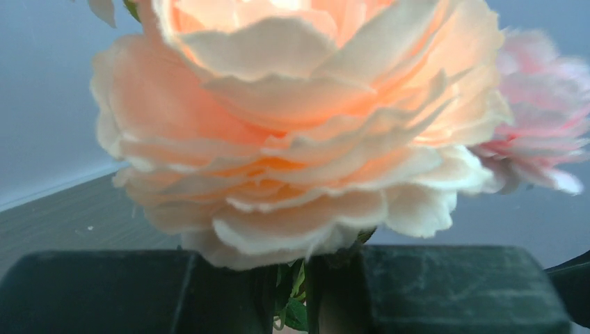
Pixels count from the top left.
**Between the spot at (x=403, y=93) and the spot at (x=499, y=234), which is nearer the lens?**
The spot at (x=403, y=93).

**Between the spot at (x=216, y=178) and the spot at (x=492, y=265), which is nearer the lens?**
The spot at (x=492, y=265).

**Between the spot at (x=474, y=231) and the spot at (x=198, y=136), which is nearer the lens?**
The spot at (x=198, y=136).

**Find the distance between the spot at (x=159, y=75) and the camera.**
8.2 cm.

